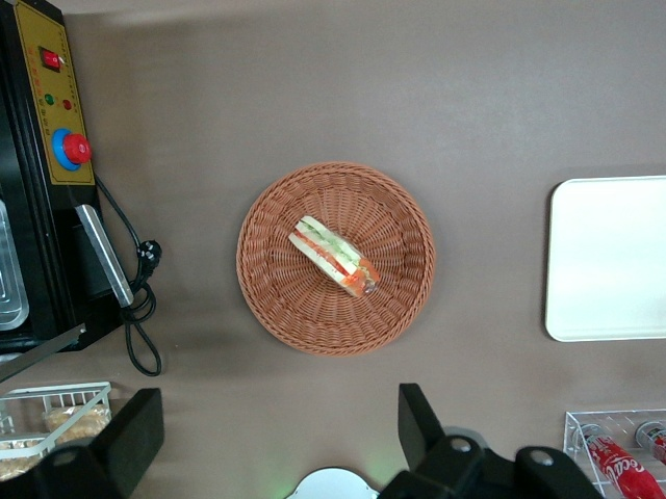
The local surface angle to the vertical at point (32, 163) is 38 degrees.
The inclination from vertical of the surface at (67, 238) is 1 degree.
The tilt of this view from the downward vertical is 9 degrees.
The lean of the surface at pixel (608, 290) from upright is 89 degrees.
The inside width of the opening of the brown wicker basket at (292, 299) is 11 inches.
